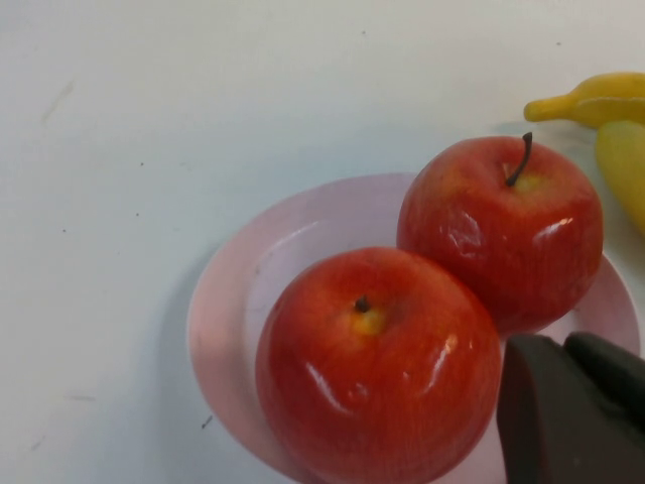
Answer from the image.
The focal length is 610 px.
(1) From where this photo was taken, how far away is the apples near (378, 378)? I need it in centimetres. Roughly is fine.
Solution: Around 17 cm
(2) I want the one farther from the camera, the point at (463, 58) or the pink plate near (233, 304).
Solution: The point at (463, 58)
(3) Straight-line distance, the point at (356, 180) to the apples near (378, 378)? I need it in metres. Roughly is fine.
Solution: Around 0.17 m
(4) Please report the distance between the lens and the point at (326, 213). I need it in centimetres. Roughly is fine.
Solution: Around 32 cm
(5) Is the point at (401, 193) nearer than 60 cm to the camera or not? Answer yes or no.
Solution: Yes
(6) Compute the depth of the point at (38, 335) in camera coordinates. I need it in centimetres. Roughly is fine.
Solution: Around 29 cm
